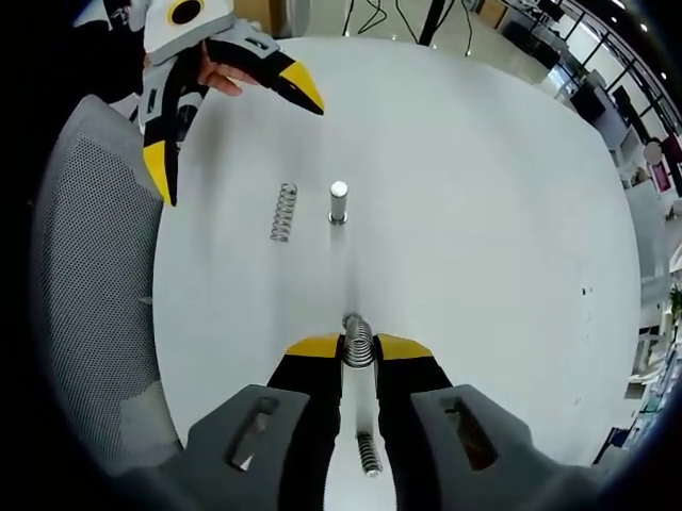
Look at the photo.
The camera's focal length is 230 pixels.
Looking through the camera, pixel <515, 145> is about 26 cm away.
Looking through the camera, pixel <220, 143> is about 22 cm away.
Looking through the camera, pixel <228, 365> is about 16 cm away.
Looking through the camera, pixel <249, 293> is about 18 cm away.
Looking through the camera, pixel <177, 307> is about 17 cm away.
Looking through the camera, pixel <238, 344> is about 17 cm away.
